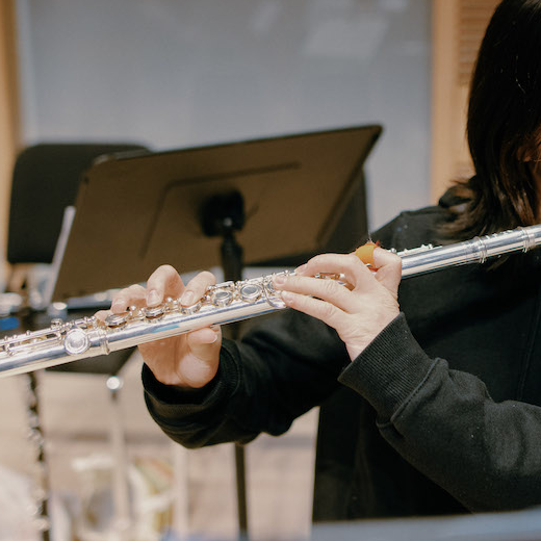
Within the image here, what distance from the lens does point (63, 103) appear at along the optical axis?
3646mm

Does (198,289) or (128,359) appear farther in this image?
(128,359)

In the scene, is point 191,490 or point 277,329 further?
point 191,490

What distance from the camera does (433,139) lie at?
3313 mm

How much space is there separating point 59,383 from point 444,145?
6.11 ft

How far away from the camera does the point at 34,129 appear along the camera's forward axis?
3698mm

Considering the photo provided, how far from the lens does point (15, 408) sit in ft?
9.71

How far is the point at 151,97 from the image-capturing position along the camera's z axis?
11.8ft

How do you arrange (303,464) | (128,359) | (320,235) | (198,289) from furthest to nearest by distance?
(303,464) > (128,359) > (320,235) > (198,289)

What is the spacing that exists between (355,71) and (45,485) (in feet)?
7.39

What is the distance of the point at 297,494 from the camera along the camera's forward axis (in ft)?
7.83

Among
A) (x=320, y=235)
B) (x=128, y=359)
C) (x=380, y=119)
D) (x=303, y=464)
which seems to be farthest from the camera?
(x=380, y=119)

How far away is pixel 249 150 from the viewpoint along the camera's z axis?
1520 mm

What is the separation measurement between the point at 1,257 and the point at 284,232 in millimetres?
2514

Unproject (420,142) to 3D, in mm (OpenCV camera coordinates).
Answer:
(693, -592, 3502)

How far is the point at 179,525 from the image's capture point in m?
2.26

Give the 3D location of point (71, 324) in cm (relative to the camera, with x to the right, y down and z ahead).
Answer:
(-27, 7, 108)

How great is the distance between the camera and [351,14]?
337 cm

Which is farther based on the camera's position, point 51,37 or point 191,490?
point 51,37

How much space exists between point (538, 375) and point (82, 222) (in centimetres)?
86

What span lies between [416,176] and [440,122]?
36 centimetres

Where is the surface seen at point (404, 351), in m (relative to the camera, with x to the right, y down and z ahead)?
(0.15, 0.09, 0.84)

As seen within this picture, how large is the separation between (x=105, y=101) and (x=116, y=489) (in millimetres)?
2031
